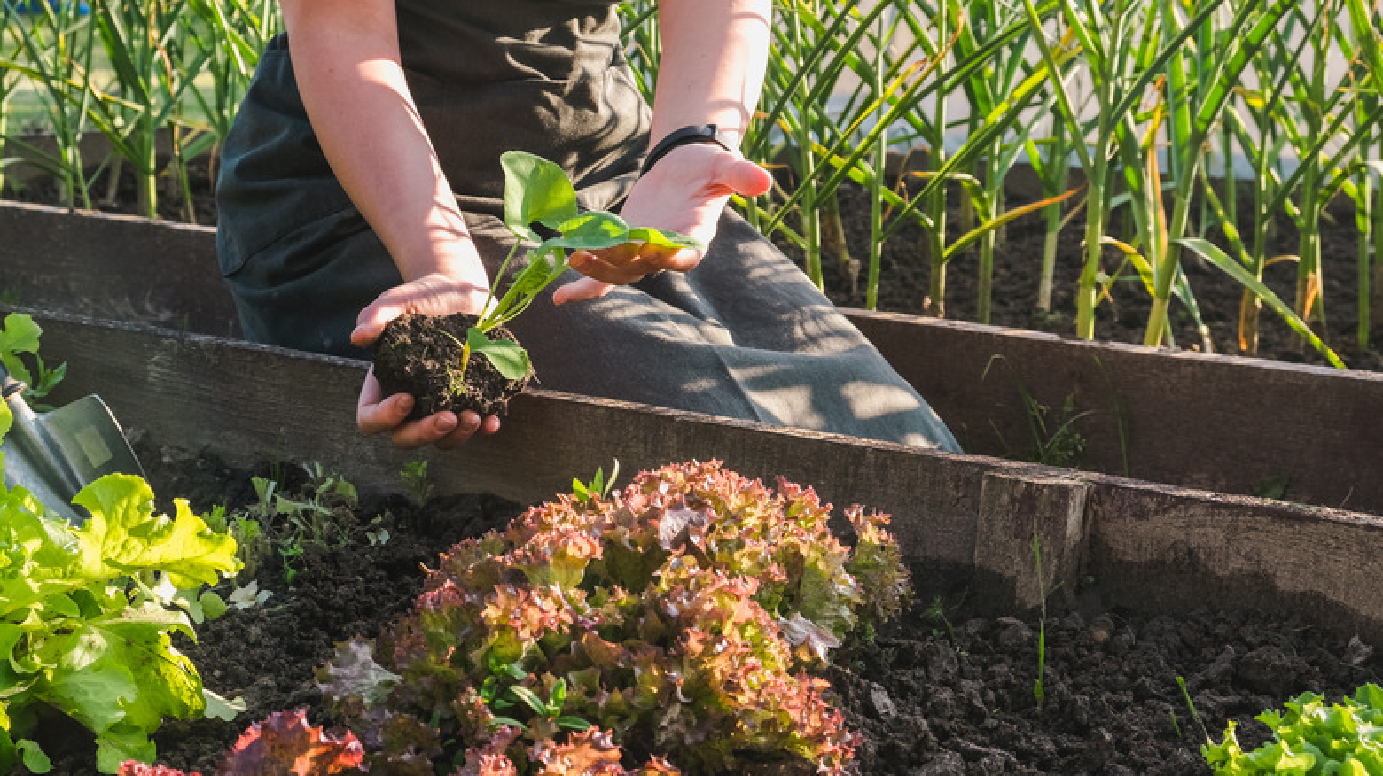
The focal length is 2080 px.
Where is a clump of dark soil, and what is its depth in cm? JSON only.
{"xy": [442, 365], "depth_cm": 179.7}
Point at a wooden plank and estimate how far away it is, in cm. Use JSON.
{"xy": [504, 465], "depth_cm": 191.1}
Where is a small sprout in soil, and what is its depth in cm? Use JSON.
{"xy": [488, 335], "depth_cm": 185.9}
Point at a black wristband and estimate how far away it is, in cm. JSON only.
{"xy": [683, 140], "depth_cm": 200.4}
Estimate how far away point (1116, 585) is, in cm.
170.7
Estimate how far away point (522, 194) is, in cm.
162.4
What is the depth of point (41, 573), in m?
1.45
